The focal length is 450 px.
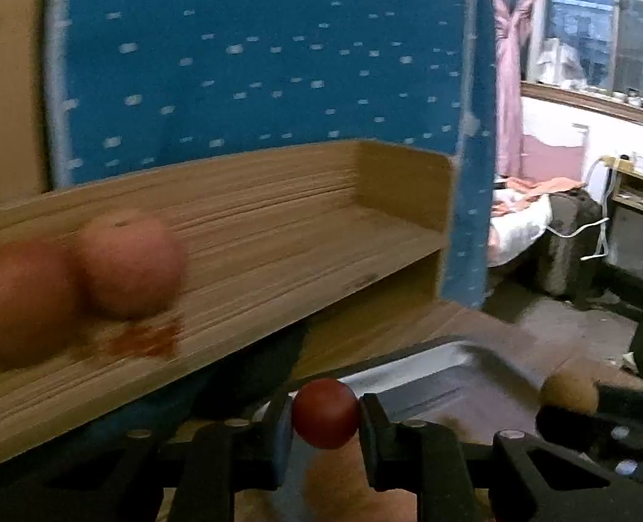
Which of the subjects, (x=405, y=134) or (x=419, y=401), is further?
(x=405, y=134)

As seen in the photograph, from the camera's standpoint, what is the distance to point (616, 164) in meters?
1.649

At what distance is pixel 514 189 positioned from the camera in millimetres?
2083

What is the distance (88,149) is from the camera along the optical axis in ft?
0.885

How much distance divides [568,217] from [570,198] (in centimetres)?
9.1

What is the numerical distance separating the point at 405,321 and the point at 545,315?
1775 millimetres

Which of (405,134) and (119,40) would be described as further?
(405,134)

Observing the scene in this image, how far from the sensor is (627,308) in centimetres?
191.4

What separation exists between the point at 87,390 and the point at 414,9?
0.438 metres

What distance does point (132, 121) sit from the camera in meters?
0.285

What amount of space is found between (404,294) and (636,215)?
190.5 cm

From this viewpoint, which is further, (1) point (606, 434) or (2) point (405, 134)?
(2) point (405, 134)

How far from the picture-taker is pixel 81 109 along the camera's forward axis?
0.254m

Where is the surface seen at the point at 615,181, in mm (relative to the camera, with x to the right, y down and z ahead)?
(1297, -378, 1673)

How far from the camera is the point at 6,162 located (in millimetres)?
220

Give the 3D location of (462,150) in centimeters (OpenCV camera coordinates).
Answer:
(16.8, -13.4, 51.3)

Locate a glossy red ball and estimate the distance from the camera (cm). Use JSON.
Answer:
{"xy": [323, 412], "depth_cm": 14.4}

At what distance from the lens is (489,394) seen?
294mm
